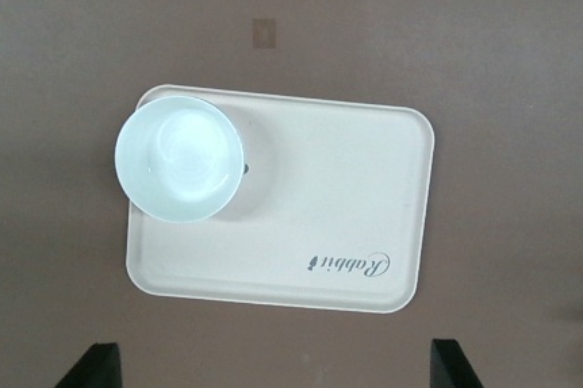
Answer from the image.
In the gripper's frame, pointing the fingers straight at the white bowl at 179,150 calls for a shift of 12 cm left and 3 cm up.
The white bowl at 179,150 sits 39 cm from the gripper's fingertips.
